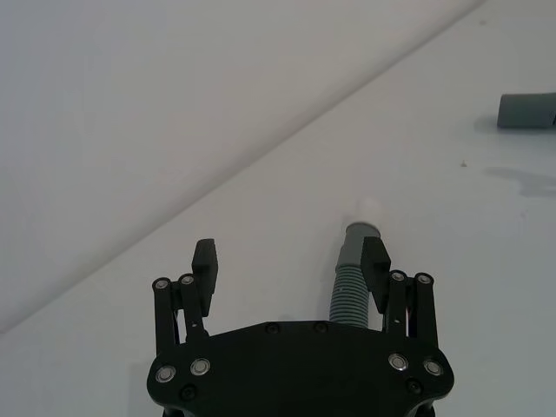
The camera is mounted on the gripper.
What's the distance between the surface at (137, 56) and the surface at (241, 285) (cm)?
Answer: Somewhere around 19.8 centimetres.
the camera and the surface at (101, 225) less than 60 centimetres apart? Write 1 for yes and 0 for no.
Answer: 1
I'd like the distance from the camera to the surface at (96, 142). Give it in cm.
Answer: Roughly 29.4 centimetres.
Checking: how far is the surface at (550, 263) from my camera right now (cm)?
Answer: Its depth is about 21.4 centimetres.
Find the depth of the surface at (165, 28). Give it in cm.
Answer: 26.8 centimetres, roughly.
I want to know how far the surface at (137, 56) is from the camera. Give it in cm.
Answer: Approximately 26.8 centimetres.
